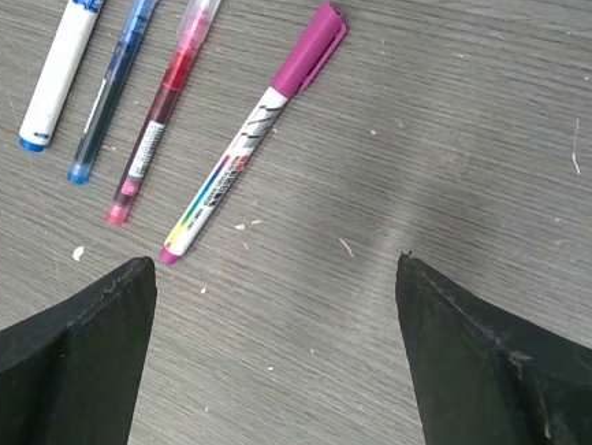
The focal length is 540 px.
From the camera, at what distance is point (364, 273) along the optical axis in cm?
23.5

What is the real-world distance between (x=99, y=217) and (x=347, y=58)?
6.06 inches

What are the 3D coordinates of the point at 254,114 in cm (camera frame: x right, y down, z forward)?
(-1.8, -4.8, 23.5)

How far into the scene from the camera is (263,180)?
24.6cm

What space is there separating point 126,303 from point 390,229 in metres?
0.133

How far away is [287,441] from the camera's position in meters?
0.258

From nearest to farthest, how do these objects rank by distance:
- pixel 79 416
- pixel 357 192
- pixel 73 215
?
pixel 79 416
pixel 357 192
pixel 73 215

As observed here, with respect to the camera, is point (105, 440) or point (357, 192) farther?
point (357, 192)

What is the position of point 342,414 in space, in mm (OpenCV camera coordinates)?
(21, 86, 246)

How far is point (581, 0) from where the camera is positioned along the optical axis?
0.193 metres

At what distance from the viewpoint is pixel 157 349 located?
0.279 meters

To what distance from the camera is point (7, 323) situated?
0.317m

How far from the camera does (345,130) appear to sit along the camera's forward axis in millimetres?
230

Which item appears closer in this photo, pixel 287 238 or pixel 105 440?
pixel 105 440

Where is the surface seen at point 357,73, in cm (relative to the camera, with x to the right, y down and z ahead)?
(2.6, -6.3, 22.5)

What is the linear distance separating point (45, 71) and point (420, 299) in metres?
0.232

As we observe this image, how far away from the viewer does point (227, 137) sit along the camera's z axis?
0.821 feet

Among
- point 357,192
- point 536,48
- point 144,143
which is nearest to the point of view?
point 536,48

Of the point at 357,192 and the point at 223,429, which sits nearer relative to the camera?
the point at 357,192

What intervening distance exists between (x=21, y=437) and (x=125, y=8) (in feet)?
0.774

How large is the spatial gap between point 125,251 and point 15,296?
8.7cm

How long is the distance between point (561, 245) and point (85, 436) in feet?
0.587

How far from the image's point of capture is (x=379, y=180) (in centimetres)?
22.8
